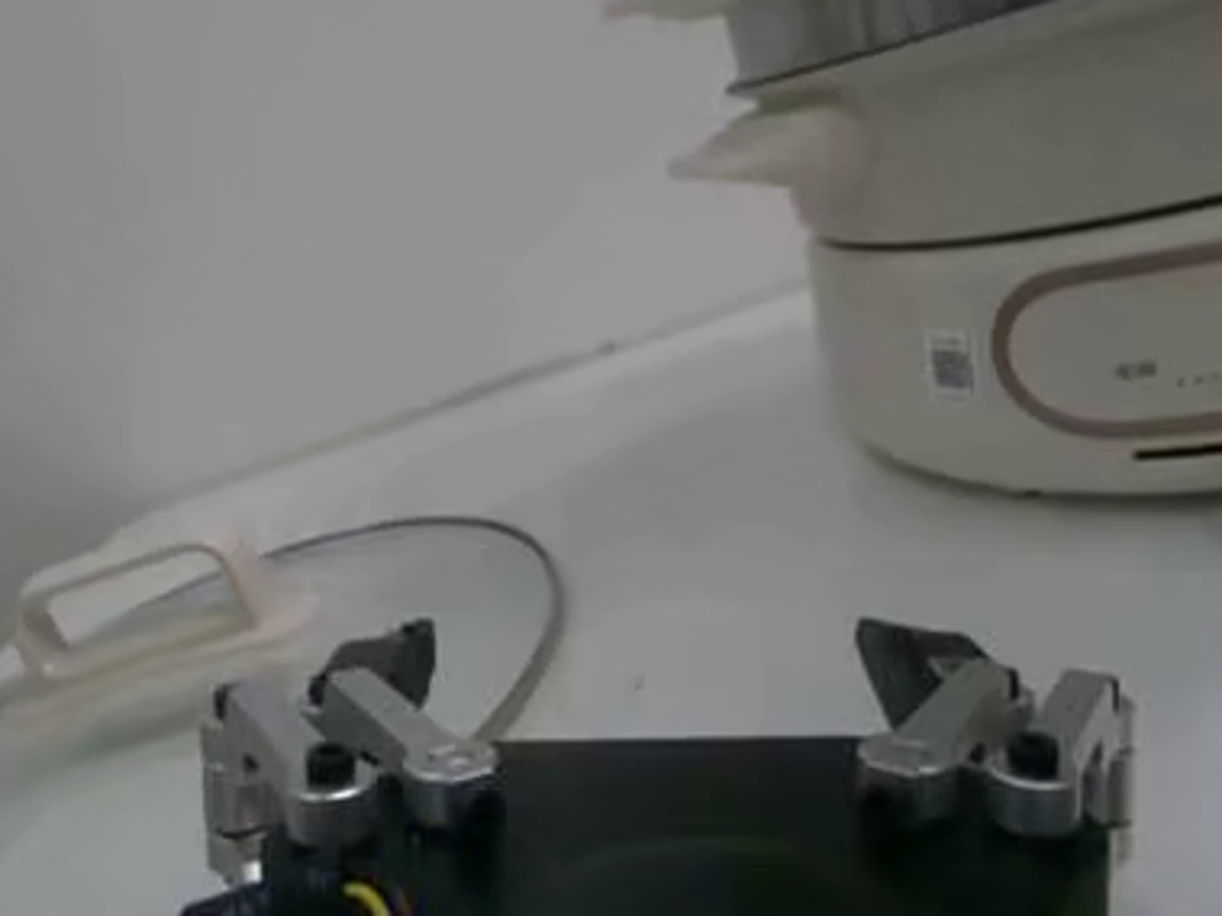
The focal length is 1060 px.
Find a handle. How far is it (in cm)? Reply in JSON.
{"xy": [272, 607], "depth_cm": 38.1}
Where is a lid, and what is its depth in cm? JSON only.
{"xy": [20, 866], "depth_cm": 33.1}
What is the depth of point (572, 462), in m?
0.522
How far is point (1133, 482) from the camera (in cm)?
29.4
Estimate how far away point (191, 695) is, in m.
0.408
